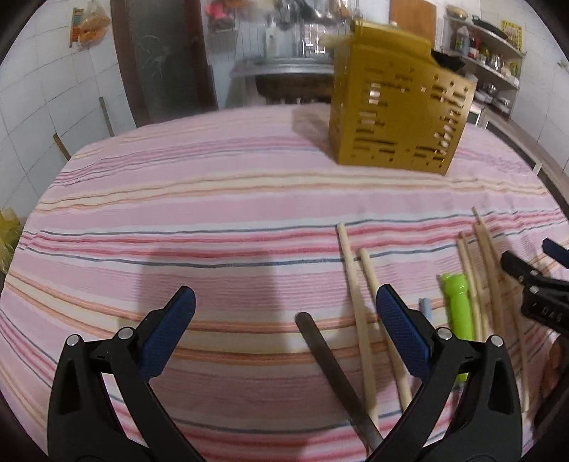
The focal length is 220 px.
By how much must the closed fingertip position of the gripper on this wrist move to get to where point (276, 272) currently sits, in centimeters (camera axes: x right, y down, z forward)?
(-0.5, -0.4, 1.2)

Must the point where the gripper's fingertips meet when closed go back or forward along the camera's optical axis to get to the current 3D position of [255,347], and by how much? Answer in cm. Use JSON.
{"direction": "back", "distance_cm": 2.0}

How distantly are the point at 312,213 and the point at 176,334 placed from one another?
131 millimetres

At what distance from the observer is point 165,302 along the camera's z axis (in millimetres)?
126

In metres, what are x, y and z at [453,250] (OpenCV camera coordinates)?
(0.143, 0.020, 0.145)

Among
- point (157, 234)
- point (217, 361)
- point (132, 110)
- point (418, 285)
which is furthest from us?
point (132, 110)

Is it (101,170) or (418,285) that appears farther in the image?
(101,170)

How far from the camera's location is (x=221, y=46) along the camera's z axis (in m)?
0.976

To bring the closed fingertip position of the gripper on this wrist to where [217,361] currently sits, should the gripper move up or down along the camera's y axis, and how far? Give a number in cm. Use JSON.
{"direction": "down", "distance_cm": 4.2}

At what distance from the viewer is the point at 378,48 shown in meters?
0.128

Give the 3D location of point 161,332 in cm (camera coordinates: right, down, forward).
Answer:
(-4.8, 4.1, 6.9)

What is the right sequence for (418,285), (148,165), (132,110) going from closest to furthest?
(418,285) < (148,165) < (132,110)

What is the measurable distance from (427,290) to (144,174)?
0.303 meters

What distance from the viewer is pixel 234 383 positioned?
0.096m

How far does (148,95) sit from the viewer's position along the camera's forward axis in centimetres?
112.4

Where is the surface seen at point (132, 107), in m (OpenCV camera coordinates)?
(-1.113, -0.870, 1.144)

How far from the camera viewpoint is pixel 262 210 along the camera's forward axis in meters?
0.178

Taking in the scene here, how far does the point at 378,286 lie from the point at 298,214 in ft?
0.272

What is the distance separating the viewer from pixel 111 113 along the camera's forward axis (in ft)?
3.603

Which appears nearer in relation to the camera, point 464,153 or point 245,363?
point 245,363

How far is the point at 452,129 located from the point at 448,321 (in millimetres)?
202

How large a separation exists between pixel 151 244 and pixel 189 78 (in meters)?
1.474

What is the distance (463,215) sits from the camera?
0.554 ft

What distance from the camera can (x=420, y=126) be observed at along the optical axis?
0.180 metres

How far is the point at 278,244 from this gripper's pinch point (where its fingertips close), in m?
0.034

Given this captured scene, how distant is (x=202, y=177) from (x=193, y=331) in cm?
15.0

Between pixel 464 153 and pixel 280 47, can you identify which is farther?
pixel 280 47
